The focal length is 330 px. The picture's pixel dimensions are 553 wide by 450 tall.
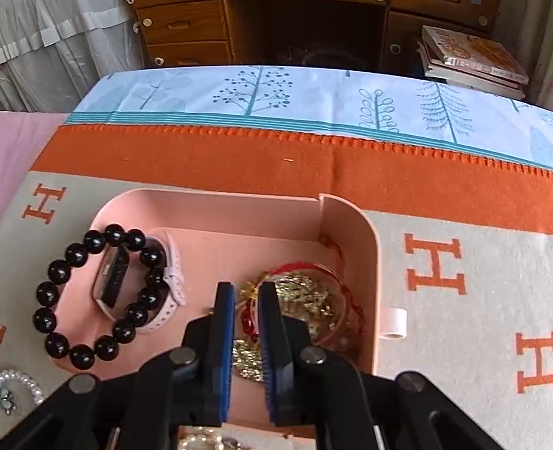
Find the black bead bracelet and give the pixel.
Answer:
(99, 303)

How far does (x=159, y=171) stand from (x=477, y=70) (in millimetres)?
677

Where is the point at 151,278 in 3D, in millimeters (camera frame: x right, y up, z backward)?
(-75, -34, -185)

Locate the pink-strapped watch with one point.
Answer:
(136, 282)

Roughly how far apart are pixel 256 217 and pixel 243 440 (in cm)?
13.9

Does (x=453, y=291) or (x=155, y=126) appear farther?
(x=155, y=126)

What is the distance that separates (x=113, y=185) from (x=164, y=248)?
0.106 meters

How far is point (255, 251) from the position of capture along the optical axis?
0.222 m

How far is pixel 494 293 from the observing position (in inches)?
7.60

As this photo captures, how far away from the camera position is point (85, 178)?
27.3 centimetres

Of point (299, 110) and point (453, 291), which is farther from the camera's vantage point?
point (299, 110)

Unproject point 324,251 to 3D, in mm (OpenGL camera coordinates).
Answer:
(32, -18, -218)

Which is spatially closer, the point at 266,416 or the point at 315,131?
the point at 266,416

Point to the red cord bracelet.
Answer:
[336, 275]

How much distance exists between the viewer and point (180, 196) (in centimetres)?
20.1

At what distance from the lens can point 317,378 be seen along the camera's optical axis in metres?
0.073

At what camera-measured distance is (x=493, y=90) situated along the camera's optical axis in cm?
57.5

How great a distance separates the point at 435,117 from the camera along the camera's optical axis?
0.970 ft

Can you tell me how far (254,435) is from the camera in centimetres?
15.8

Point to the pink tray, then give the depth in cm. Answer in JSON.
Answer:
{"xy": [371, 244], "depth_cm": 17.3}

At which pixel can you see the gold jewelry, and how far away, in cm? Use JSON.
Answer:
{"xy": [296, 297], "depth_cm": 19.4}

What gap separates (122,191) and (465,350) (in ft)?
0.963
